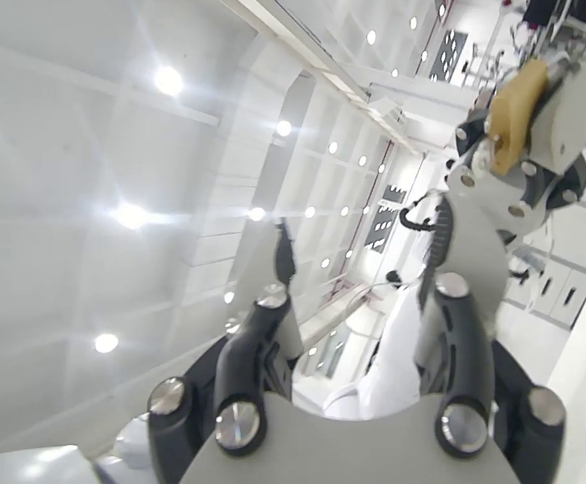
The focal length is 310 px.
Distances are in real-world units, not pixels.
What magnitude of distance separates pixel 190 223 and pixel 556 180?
404.0cm

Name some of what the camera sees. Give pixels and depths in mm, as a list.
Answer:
- lock (514, 113): 118 mm

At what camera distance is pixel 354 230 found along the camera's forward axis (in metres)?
6.336

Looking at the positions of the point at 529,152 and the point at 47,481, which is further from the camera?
the point at 47,481

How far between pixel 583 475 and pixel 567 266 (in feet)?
5.983

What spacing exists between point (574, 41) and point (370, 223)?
4376 mm

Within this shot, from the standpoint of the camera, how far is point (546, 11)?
3083 mm

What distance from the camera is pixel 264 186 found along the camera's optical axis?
4.412 metres

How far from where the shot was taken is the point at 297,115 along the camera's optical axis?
13.711 feet

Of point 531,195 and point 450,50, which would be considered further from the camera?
point 450,50

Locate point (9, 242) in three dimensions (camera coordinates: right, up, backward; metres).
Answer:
(-2.485, -0.002, -2.872)

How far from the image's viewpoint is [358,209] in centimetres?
617.1

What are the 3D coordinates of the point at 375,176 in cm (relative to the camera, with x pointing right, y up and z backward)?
(171.4, 138.8, -609.8)

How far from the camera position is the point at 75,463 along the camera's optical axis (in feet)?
1.262

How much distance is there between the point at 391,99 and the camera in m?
4.587

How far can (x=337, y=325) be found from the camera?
6.037 metres

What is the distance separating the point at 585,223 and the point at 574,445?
1799mm
